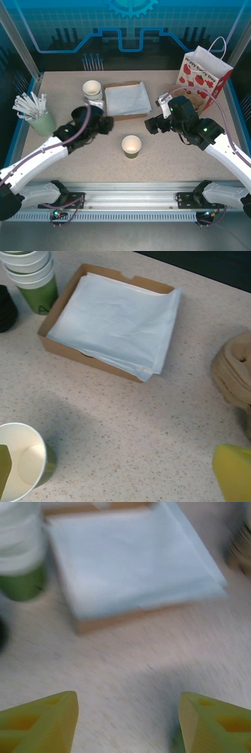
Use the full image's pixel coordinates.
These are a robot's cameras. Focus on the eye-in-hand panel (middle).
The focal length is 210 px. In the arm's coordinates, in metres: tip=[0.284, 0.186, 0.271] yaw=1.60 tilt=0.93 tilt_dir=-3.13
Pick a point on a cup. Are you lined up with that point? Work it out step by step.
Cup: at (18, 460)
Where the gripper would land if lowered straight down: (109, 474)
Offset right in the picture ≈ -0.149 m
Offset up in the picture ≈ 0.021 m
Picture right, in the arm's axes = (cos(yaw), sin(yaw)) = (cos(1.60), sin(1.60)) = (-0.029, 1.000)
Picture up, in the arm's axes = (-sin(yaw), cos(yaw)) = (-1.000, -0.029)
Move = offset right × picture right + offset up × picture up = -0.149 × (-0.029, 1.000) + 0.021 × (-1.000, -0.029) = (-0.017, -0.150) m
Target = tip + move = (0.284, 0.186) + (-0.017, -0.150) = (0.267, 0.036) m
Length of the move = √((-0.017)² + (-0.150)²) = 0.151 m
Lined up (within 0.02 m)? 0.151 ≥ 0.02, so no
